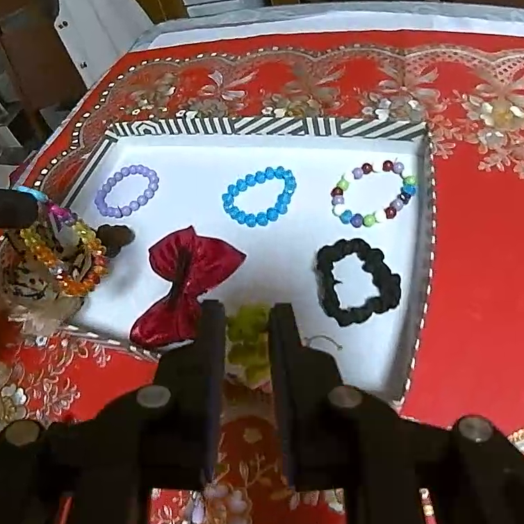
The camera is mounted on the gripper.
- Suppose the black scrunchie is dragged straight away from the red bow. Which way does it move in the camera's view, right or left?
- Right.
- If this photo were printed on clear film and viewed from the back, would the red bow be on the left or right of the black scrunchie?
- Right.
